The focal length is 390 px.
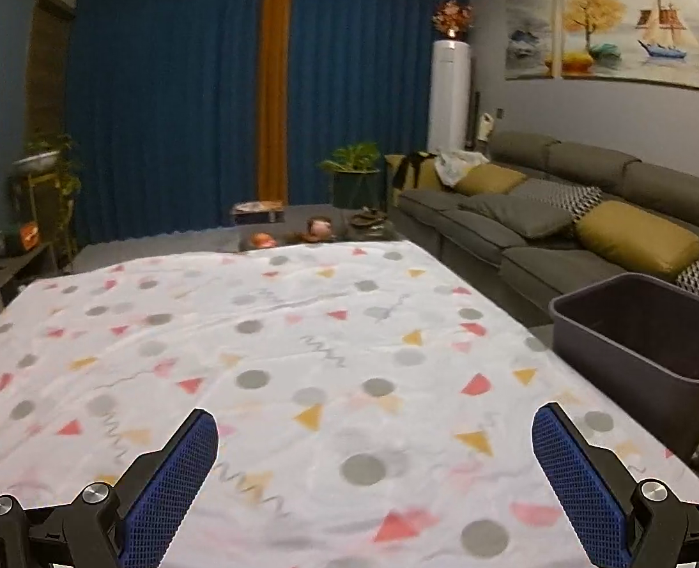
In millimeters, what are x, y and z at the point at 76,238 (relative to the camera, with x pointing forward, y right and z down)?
(2798, -2406, -428)

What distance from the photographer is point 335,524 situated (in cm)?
21.4

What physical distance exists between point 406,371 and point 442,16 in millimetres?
3608

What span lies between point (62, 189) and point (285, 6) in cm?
226.6

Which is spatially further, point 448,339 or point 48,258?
point 48,258

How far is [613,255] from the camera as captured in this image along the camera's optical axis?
4.933ft

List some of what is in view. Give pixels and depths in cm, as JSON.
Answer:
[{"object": "patterned cloth", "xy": [252, 344], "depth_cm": 41.1}, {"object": "bin", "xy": [655, 344], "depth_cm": 44.4}]

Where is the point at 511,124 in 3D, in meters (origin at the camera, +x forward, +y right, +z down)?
(2.841, 1.318, -1.341)

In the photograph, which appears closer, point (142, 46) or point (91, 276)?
point (91, 276)

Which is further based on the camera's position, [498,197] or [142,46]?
[142,46]

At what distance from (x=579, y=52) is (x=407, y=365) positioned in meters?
2.733

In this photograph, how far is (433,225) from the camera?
7.556 feet

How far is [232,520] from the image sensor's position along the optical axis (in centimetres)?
21.2

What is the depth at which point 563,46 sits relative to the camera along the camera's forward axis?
2074 millimetres

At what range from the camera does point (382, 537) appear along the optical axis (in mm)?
205

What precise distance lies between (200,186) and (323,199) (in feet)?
3.548

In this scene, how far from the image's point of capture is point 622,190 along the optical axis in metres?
1.695

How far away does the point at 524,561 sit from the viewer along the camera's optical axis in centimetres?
17.8
